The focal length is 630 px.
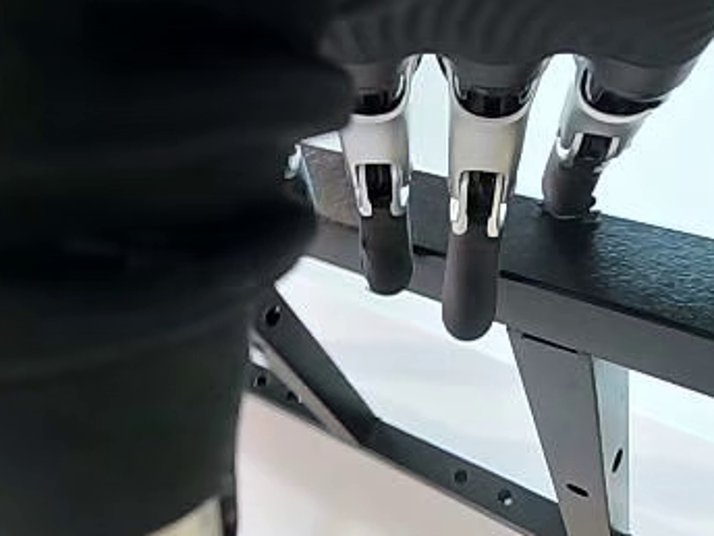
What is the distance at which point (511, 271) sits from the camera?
16.3 centimetres

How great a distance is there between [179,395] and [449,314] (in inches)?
4.59

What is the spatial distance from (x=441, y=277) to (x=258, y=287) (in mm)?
119

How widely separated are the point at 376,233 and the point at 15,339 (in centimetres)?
11.3

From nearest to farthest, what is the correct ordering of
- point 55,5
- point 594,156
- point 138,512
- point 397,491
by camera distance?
point 55,5 → point 138,512 → point 594,156 → point 397,491

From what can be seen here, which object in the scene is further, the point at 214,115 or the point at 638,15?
the point at 638,15

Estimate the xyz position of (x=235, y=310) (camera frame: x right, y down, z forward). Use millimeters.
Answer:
(-12, 4, 62)

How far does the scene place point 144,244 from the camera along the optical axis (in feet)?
0.176

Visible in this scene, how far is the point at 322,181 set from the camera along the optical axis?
0.197m

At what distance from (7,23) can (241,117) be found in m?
0.016

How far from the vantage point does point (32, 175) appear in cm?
4.7

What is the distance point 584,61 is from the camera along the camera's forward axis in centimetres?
11.1

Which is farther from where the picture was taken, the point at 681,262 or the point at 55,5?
the point at 681,262

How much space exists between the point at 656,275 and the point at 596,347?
24 mm

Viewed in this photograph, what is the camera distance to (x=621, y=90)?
0.351 feet

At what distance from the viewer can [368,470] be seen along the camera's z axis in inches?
18.14

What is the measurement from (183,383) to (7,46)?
0.106 ft

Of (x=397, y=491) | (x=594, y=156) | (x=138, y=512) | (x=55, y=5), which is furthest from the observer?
(x=397, y=491)

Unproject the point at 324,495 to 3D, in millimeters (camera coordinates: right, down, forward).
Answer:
(-23, 169, 464)

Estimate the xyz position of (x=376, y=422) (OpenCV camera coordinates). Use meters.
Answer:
(0.015, 0.114, 0.458)

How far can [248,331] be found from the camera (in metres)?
0.068

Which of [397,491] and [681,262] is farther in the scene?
[397,491]

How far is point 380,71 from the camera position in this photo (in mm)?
108
